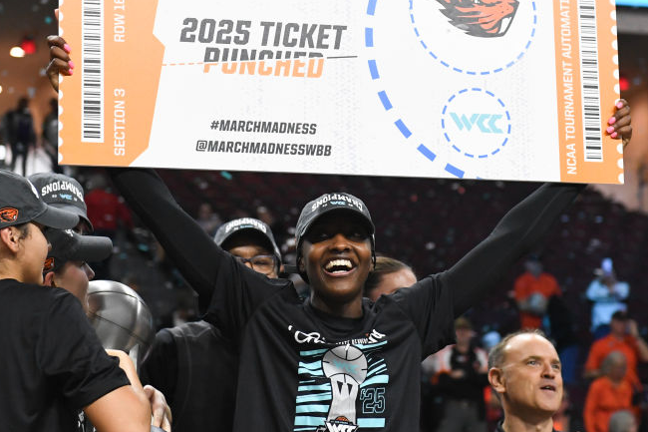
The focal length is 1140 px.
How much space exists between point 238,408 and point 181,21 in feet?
3.11

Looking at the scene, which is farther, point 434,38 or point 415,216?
point 415,216

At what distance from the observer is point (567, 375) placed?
32.0 ft

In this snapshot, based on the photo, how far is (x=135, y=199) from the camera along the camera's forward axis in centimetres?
266

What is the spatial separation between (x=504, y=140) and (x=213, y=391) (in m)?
0.97

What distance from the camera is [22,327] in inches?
84.0

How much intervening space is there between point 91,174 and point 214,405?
1013cm

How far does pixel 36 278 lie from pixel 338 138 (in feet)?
2.87

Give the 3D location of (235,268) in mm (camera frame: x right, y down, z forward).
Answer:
(-206, 123, 2663)

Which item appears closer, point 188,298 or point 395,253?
point 188,298

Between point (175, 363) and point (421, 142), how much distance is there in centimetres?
84

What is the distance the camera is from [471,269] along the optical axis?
2.80 m

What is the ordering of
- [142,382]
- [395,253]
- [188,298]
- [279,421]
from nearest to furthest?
[279,421]
[142,382]
[188,298]
[395,253]

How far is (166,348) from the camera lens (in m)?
2.94

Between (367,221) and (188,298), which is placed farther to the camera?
(188,298)

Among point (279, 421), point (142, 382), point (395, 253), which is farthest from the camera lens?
point (395, 253)

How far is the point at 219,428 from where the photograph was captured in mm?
2841

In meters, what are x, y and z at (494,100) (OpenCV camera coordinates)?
(0.44, -0.30, 2.94)

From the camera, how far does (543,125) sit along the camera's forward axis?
2953mm

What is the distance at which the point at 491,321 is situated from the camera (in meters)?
10.5

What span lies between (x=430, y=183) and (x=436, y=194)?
47 cm

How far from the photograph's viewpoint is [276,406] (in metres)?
2.54

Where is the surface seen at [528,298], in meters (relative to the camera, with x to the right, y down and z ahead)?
(1.72, 0.69, 9.65)
